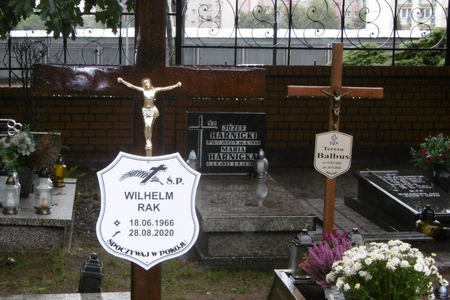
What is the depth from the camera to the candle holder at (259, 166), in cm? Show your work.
Edges: (261, 149), (257, 179)
Physical size parallel to the image plane ≈ 24.7 cm
Size in the image = √((261 − 257)² + (179 − 149)²) = 30 px
Focal length ≈ 970 px
Distance = focal length × physical size / size in the image = 970 × 24.7 / 30 = 798.6 cm
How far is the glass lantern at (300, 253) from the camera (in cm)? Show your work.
Edges: (302, 229), (301, 282)
Physical size parallel to the image plane ≈ 27.6 cm
Size in the image = √((302 − 301)² + (282 − 229)²) = 53 px
Distance = focal length × physical size / size in the image = 970 × 27.6 / 53 = 505.1 cm
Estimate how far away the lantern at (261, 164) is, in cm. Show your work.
Edges: (262, 149), (258, 179)
Physical size parallel to the image plane ≈ 24.4 cm
Size in the image = √((262 − 258)² + (179 − 149)²) = 30 px
Distance = focal length × physical size / size in the image = 970 × 24.4 / 30 = 788.9 cm
